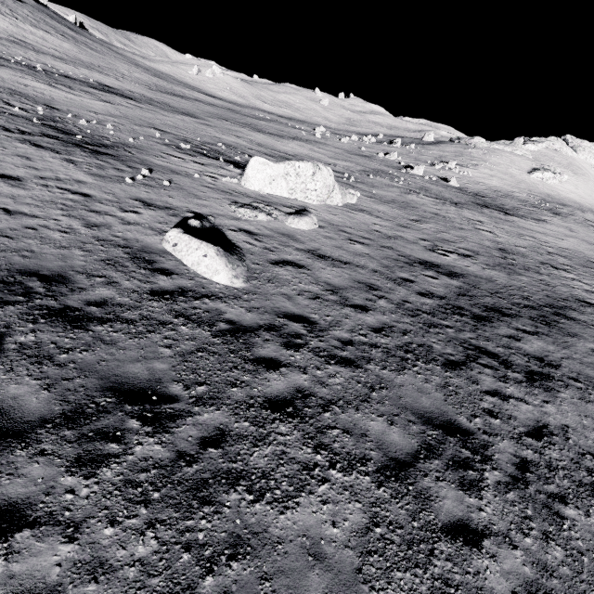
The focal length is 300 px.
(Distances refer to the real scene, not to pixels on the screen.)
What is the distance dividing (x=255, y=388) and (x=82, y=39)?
87.5 m

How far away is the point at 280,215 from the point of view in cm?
1429

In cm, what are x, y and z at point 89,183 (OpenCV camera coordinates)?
(-810, -444, 1160)

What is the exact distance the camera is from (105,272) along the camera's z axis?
7.41m

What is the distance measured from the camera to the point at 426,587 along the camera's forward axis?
12.0ft

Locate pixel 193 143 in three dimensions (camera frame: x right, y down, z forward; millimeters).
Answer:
(-8003, -11879, 22969)

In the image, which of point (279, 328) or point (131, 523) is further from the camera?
point (279, 328)

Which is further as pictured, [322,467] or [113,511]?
[322,467]

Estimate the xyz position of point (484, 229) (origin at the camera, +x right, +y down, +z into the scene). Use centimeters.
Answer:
(1591, -570, 2514)

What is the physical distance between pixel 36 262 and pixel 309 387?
705cm

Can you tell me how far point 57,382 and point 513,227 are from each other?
3575cm

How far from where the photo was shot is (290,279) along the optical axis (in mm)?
9555

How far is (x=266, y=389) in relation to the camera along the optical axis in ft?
18.4

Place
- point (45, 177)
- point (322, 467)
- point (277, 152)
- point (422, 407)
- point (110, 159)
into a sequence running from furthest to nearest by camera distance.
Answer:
1. point (277, 152)
2. point (110, 159)
3. point (45, 177)
4. point (422, 407)
5. point (322, 467)

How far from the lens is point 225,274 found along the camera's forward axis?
27.5 feet

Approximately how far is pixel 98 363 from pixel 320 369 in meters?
4.18

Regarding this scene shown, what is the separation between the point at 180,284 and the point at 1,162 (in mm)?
9679

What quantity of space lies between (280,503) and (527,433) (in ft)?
19.1

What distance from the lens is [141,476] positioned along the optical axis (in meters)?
3.85

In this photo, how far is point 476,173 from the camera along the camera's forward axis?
203 ft

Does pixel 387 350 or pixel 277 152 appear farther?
pixel 277 152

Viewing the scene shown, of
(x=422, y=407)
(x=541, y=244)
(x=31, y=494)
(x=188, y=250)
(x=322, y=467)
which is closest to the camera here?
(x=31, y=494)

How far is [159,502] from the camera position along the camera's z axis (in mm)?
3658
